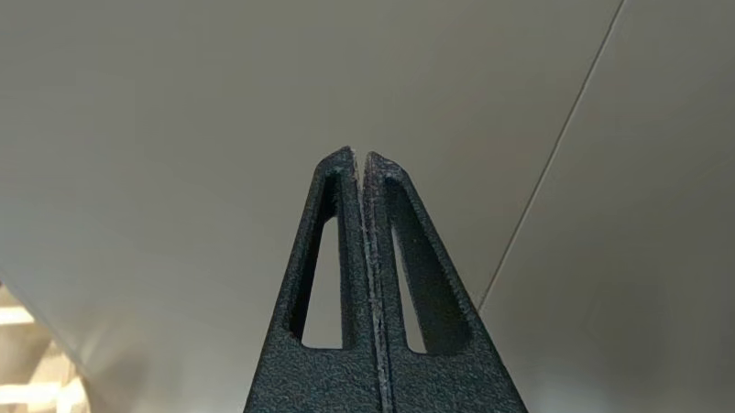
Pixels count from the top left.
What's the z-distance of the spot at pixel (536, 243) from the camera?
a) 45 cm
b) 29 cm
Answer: a) 45 cm
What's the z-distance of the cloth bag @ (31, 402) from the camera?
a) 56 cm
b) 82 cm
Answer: b) 82 cm
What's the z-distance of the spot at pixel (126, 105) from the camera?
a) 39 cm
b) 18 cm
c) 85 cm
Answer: a) 39 cm
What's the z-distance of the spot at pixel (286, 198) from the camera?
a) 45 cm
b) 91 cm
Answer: a) 45 cm
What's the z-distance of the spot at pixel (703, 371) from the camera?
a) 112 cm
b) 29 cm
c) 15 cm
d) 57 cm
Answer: d) 57 cm
